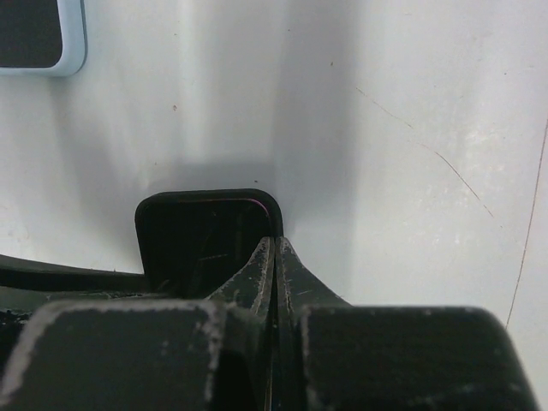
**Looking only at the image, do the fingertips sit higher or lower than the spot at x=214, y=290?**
Higher

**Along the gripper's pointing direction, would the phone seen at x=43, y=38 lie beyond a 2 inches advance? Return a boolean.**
True

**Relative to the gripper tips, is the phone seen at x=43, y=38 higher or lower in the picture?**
Higher

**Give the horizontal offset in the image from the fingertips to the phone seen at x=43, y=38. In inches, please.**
left 4.4

